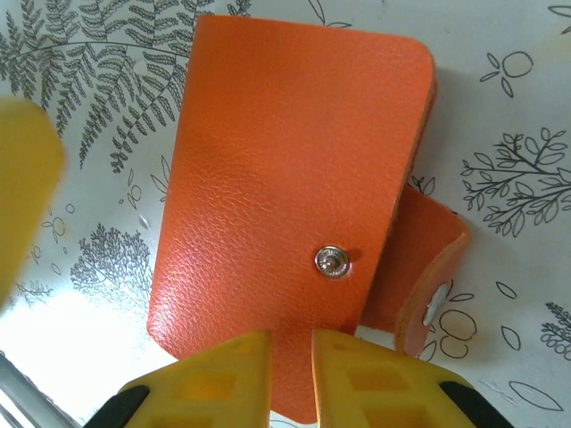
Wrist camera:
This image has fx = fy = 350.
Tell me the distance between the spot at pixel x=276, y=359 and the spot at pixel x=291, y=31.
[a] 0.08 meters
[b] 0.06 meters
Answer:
[a] 0.08 meters
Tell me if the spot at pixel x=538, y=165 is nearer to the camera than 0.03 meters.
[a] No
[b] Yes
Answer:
[a] No
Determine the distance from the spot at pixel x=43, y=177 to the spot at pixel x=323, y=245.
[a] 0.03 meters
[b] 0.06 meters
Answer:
[b] 0.06 meters
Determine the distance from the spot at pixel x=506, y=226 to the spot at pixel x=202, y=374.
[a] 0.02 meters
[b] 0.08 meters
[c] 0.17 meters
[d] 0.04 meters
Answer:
[b] 0.08 meters
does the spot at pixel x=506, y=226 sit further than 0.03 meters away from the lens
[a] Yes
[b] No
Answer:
[a] Yes
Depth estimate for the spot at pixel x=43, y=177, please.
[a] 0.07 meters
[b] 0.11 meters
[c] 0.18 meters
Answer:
[a] 0.07 meters
